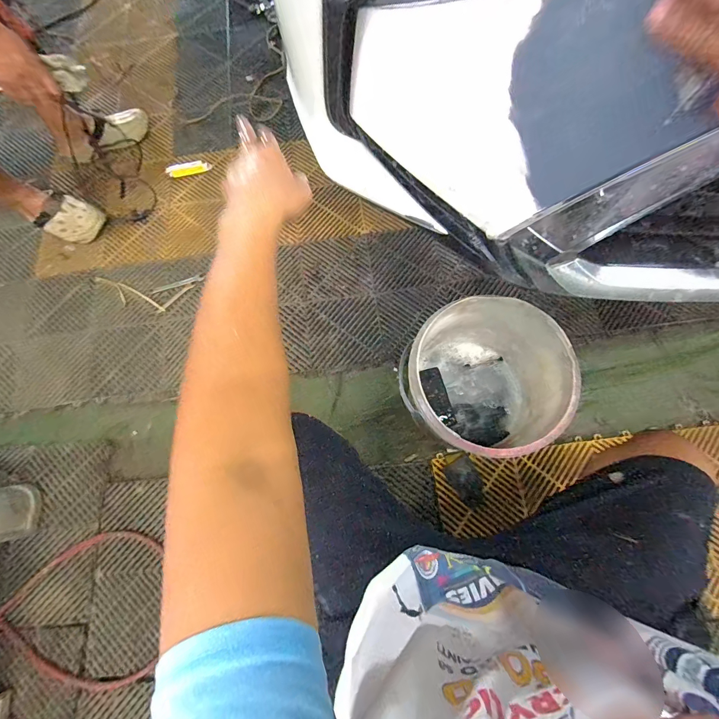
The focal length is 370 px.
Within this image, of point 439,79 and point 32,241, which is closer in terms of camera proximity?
point 439,79

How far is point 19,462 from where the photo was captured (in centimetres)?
89.8

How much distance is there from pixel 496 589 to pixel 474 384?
0.541 m

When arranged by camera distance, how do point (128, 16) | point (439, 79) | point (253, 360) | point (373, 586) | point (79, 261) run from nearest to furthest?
1. point (253, 360)
2. point (439, 79)
3. point (373, 586)
4. point (79, 261)
5. point (128, 16)

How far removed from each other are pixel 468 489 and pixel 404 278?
58.5 cm

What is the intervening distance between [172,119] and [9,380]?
94.5 cm

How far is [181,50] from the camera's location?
52.79 inches

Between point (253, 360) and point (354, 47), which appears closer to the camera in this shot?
point (253, 360)

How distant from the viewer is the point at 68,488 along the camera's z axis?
909 mm

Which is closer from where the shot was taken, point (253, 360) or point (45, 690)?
point (253, 360)

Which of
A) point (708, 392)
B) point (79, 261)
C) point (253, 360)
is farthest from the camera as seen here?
point (79, 261)

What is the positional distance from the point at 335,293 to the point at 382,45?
0.628 meters

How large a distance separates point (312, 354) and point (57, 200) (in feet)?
2.935

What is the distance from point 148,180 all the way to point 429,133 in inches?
40.14

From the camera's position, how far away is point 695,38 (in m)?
0.274

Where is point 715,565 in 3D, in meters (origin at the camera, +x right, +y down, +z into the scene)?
(0.793, 0.459, 0.821)

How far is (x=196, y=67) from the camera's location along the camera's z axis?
1.299 meters

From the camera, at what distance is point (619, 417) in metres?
0.941

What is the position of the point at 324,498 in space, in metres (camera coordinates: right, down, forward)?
(-0.055, 0.216, 0.571)

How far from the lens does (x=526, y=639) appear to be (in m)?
0.332

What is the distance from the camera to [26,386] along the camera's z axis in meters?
0.953

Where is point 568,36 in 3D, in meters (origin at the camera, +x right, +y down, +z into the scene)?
(0.187, -0.289, 0.329)

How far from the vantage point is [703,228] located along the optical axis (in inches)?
18.38
